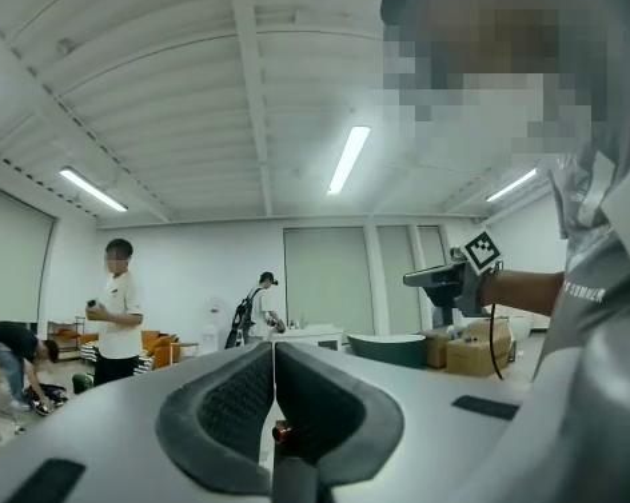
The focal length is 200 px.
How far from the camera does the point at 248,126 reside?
167.4cm

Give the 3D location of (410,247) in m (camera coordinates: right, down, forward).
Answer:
(1.897, -0.071, 3.939)

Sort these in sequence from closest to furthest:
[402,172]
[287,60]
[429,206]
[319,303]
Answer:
[287,60] < [402,172] < [319,303] < [429,206]

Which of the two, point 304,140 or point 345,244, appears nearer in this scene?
point 304,140

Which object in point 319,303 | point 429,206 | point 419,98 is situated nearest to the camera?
point 419,98

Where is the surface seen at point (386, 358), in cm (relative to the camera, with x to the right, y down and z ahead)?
(101.7, 145.8, 261.5)

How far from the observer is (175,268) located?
2.95 meters

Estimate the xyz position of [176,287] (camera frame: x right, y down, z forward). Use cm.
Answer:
(-231.2, 64.2, 288.8)

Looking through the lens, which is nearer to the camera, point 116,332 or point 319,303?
point 116,332

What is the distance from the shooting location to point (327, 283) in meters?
3.50

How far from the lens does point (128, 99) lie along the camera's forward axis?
3.229ft

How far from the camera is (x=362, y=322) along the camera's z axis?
3.48 meters

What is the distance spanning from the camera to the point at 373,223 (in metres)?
3.86

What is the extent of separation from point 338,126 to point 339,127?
0.083ft

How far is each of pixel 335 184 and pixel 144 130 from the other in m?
2.19

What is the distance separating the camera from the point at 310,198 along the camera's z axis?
325.1 cm

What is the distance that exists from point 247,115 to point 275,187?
1312mm

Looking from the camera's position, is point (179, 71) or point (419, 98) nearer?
point (179, 71)

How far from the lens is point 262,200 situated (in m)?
3.17

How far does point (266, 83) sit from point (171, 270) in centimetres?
317.5

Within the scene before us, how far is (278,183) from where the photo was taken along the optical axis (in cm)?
273.0

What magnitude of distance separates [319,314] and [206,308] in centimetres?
188.7

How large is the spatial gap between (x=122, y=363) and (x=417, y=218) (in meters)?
4.91
